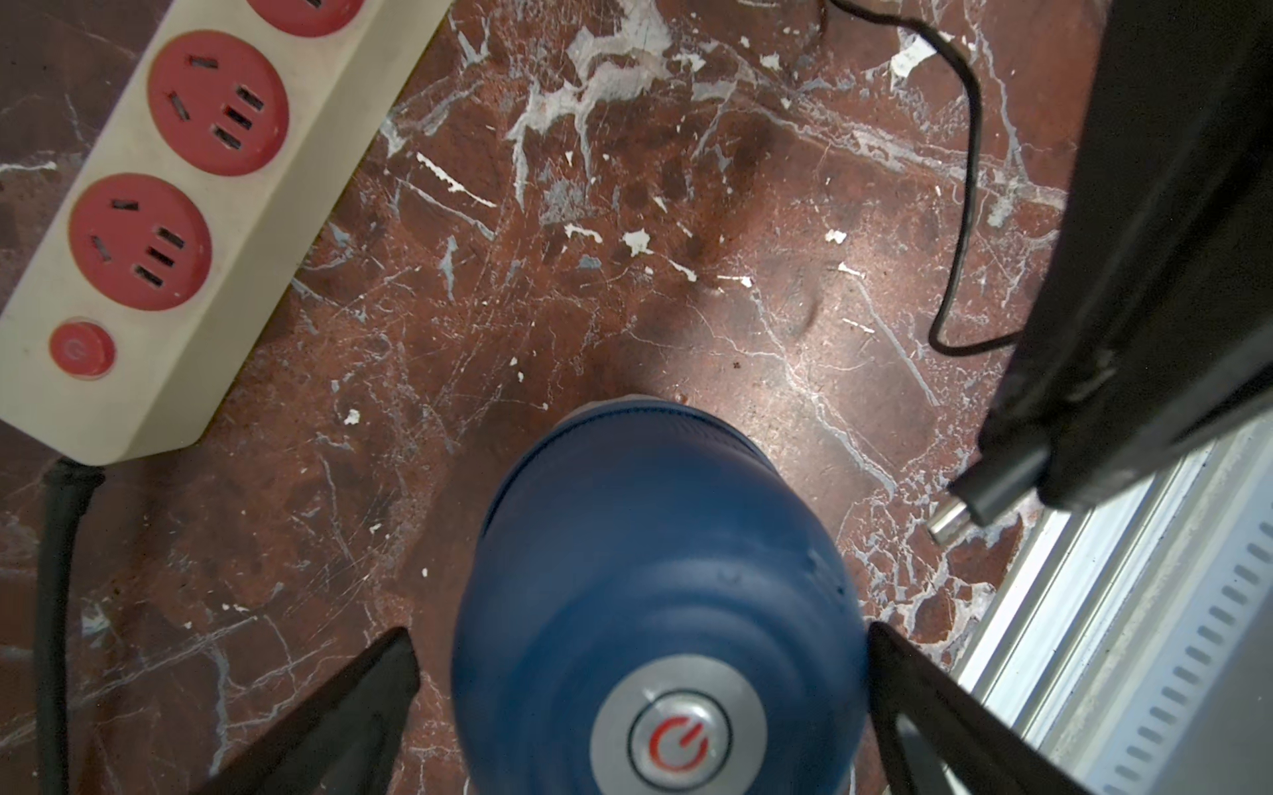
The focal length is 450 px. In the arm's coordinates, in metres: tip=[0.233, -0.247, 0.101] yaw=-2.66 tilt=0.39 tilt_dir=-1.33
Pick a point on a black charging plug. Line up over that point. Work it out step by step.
Black charging plug: at (966, 505)
Where the gripper would land: (633, 647)
Error right in the picture ≈ 0.053 m
Error up in the picture ≈ 0.036 m
Picture right, in the arm's axes = (cos(yaw), sin(yaw)) = (cos(-2.66), sin(-2.66)) = (-0.886, -0.463)
Picture up, in the arm's axes = (-sin(yaw), cos(yaw)) = (0.463, -0.886)
Move = error right · picture right + error up · picture up = 0.053 · (-0.886, -0.463) + 0.036 · (0.463, -0.886) = (-0.030, -0.056) m
New position = tip + move = (0.233, -0.247) + (-0.030, -0.056) = (0.203, -0.303) m
Length of the move = √((-0.030)² + (-0.056)²) = 0.064 m
Lined up before moving (within 0.02 m)? 0.064 ≥ 0.02, so no
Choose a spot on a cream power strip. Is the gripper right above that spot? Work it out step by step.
Cream power strip: at (137, 240)
Where the gripper would land: (633, 647)
Error right in the picture ≈ -0.140 m
Error up in the picture ≈ 0.091 m
Picture right, in the arm's axes = (cos(yaw), sin(yaw)) = (cos(-2.66), sin(-2.66)) = (-0.886, -0.463)
Picture up, in the arm's axes = (-sin(yaw), cos(yaw)) = (0.463, -0.886)
Move = error right · picture right + error up · picture up = -0.140 · (-0.886, -0.463) + 0.091 · (0.463, -0.886) = (0.166, -0.016) m
New position = tip + move = (0.233, -0.247) + (0.166, -0.016) = (0.399, -0.263) m
Length of the move = √(0.166² + (-0.016)²) = 0.167 m
Lined up (within 0.02 m)? 0.167 ≥ 0.02, so no
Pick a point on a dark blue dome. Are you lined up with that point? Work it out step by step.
Dark blue dome: at (654, 564)
Where the gripper would land: (633, 647)
Error right in the picture ≈ 0.002 m
Error up in the picture ≈ 0.027 m
Picture right, in the arm's axes = (cos(yaw), sin(yaw)) = (cos(-2.66), sin(-2.66)) = (-0.886, -0.463)
Picture up, in the arm's axes = (-sin(yaw), cos(yaw)) = (0.463, -0.886)
Move = error right · picture right + error up · picture up = 0.002 · (-0.886, -0.463) + 0.027 · (0.463, -0.886) = (0.011, -0.025) m
New position = tip + move = (0.233, -0.247) + (0.011, -0.025) = (0.244, -0.272) m
Length of the move = √(0.011² + (-0.025)²) = 0.027 m
Lined up (within 0.02 m)? 0.027 ≥ 0.02, so no
